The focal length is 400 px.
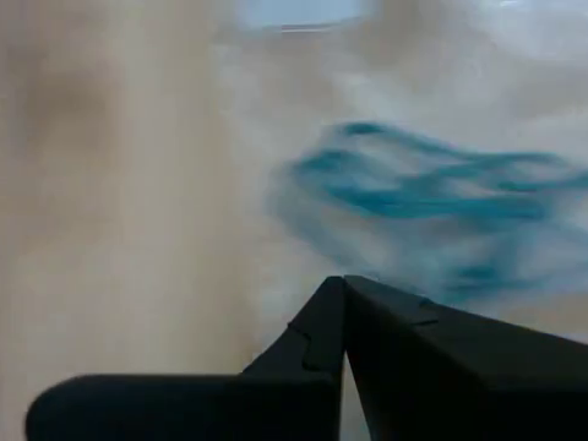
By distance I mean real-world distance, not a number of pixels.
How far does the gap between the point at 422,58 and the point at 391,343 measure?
110mm

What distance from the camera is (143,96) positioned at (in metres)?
0.151

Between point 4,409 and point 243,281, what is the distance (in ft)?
0.289

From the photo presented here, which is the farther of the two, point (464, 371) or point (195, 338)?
point (195, 338)

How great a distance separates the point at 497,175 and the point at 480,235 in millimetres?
21

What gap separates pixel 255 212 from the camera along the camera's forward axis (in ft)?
0.442

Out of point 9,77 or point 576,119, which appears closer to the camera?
point 576,119

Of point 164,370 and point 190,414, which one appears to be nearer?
point 190,414

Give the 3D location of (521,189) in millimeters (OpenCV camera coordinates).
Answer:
(73, -10, 125)

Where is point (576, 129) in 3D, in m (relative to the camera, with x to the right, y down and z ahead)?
(0.093, -0.030, 0.128)

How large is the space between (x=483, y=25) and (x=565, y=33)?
2.8 centimetres

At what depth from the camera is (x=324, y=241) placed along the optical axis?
0.129 meters

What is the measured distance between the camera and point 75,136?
0.151 meters

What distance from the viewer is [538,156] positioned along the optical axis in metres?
0.127

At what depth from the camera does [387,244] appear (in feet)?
0.415

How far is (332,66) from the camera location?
0.473ft

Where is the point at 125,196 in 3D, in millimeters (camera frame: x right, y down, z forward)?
(-60, -8, 142)

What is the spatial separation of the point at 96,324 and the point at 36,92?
0.314 feet

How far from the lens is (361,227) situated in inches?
5.08

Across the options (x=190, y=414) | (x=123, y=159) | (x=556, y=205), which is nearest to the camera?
(x=190, y=414)

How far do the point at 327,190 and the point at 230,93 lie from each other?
0.052 meters

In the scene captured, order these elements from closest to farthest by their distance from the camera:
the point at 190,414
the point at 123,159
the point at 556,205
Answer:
the point at 190,414
the point at 556,205
the point at 123,159

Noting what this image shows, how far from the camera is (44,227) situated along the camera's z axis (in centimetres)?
14.4
